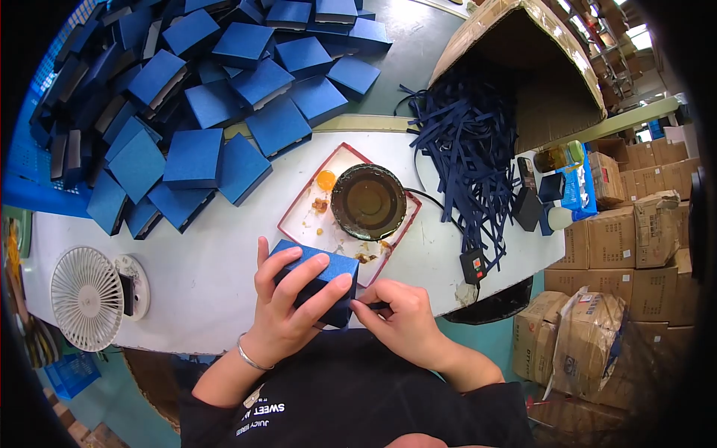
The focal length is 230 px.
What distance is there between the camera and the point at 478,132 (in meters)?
0.46

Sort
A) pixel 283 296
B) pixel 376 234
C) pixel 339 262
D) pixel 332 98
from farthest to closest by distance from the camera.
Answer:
pixel 332 98 → pixel 376 234 → pixel 339 262 → pixel 283 296

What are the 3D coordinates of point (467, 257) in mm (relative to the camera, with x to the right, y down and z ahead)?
(240, 63, 456)

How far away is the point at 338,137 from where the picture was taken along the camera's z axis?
16.29 inches

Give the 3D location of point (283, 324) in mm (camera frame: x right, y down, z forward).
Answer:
(-72, 95, 205)

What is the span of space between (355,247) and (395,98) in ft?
1.14

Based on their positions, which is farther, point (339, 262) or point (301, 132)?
point (301, 132)

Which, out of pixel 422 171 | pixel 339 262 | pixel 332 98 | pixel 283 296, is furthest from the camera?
pixel 422 171

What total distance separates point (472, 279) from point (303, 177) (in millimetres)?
410

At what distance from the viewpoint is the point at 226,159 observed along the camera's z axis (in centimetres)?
32.5

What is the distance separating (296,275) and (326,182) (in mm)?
237

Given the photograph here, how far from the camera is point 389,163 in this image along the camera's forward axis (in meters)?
0.43

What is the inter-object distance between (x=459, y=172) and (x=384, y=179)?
230 mm

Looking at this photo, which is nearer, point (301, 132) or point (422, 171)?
point (301, 132)

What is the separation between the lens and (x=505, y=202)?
51.2 cm

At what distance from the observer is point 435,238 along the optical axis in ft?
1.49

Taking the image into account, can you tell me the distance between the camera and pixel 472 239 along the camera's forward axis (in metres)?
0.47

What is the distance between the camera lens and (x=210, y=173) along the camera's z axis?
0.28 metres

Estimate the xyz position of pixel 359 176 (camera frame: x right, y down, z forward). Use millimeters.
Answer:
(4, -77, 339)

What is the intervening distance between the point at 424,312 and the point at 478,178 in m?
0.40

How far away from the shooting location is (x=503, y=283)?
511 mm

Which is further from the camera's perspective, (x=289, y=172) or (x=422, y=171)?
(x=422, y=171)

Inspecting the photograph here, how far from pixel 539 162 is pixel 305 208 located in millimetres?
766
